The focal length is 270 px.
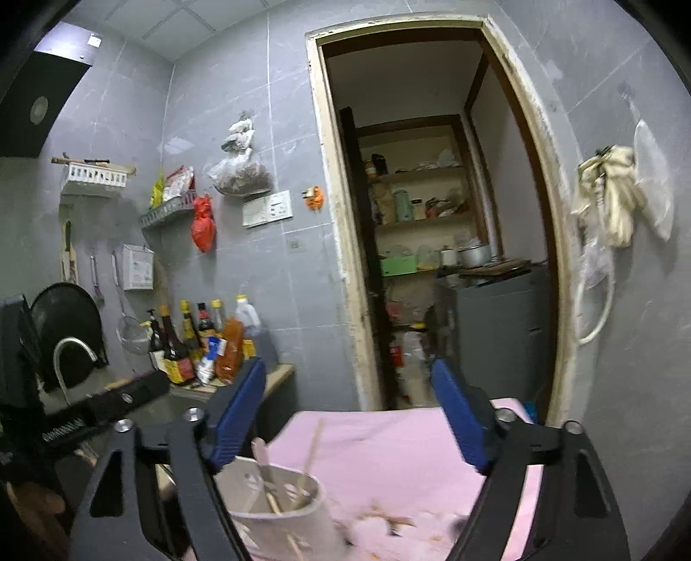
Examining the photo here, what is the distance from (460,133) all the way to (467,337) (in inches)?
62.88

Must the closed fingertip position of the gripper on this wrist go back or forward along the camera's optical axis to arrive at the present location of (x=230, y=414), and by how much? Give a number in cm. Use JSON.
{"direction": "back", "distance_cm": 4.6}

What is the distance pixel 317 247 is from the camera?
77.4cm

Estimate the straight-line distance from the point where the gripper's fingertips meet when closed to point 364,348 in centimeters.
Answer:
68.9

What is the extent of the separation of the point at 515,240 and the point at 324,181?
125.2 centimetres

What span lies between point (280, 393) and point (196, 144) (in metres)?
1.018

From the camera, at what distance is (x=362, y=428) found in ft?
1.479

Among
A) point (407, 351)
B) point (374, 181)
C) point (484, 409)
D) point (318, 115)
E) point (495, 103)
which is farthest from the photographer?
point (374, 181)

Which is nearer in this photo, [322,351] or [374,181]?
[322,351]

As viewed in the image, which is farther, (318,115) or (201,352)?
(201,352)

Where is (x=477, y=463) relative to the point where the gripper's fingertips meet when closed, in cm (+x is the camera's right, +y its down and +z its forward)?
(4.2, 2.0, -6.3)

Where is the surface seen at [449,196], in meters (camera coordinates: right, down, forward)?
(0.809, -0.757, 1.909)

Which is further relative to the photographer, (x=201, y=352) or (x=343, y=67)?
(x=343, y=67)

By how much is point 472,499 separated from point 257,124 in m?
1.102

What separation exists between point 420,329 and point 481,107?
5.247 feet

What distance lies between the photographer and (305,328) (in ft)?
2.681

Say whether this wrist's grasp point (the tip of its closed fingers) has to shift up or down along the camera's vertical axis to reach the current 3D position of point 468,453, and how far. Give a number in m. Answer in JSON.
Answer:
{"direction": "down", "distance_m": 0.021}

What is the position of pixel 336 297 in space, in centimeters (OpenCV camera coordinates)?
(-3.2, 1.7, 78.5)

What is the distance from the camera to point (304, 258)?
786 mm

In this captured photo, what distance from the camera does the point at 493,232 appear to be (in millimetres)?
1678

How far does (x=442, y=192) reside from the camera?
1925 mm

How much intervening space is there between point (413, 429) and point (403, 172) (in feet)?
6.169

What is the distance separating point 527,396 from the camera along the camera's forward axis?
105.5 centimetres

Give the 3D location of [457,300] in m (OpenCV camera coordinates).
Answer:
(0.461, 0.041, 1.053)

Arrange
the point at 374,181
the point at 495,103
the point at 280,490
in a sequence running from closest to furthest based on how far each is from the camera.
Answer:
the point at 280,490
the point at 495,103
the point at 374,181

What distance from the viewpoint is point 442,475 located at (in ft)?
0.974

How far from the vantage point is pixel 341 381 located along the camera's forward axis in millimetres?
822
